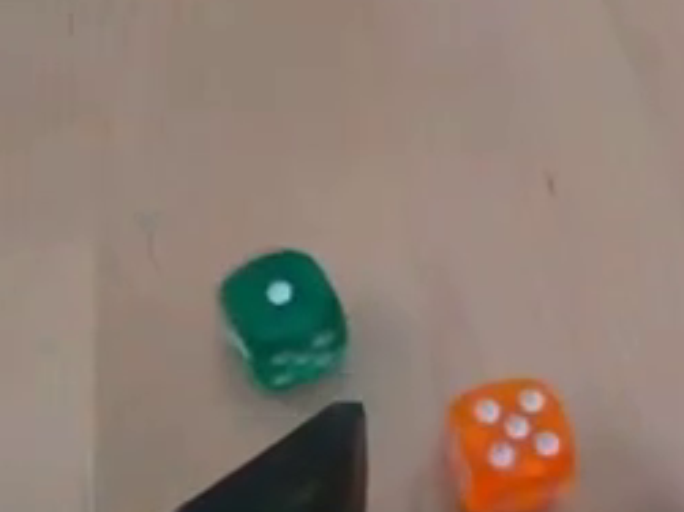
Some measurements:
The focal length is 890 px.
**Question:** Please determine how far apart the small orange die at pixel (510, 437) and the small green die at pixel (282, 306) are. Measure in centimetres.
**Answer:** My estimate is 3.5 centimetres.

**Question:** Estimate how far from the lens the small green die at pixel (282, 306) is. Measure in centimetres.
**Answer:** Maybe 11.7 centimetres.

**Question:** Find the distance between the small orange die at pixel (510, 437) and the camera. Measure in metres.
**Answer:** Roughly 0.117 metres.

